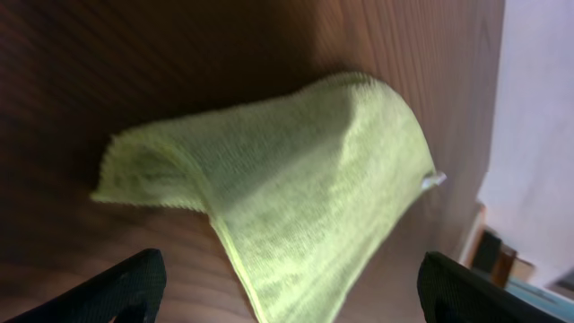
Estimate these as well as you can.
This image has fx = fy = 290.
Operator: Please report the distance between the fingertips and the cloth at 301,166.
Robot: 4.9 centimetres, roughly.
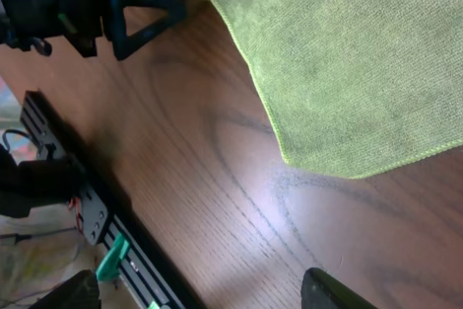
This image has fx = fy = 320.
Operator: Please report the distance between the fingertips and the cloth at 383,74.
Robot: 20.1 centimetres, roughly.
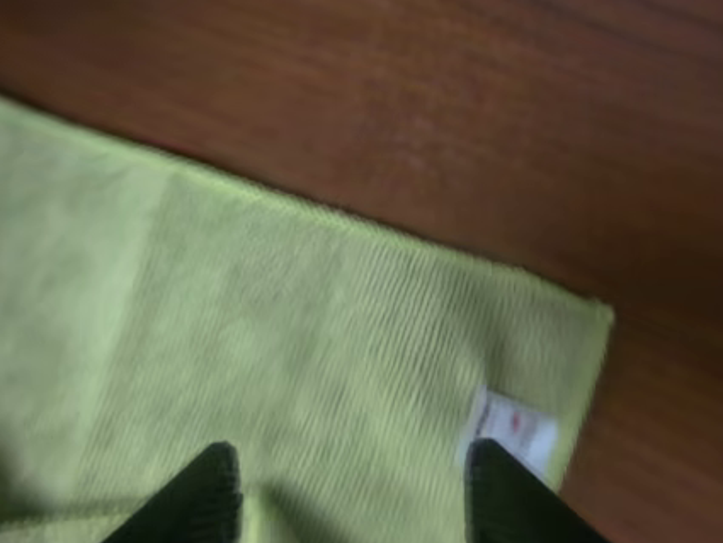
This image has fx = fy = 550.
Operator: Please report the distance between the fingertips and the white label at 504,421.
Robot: 8.0 centimetres, roughly.
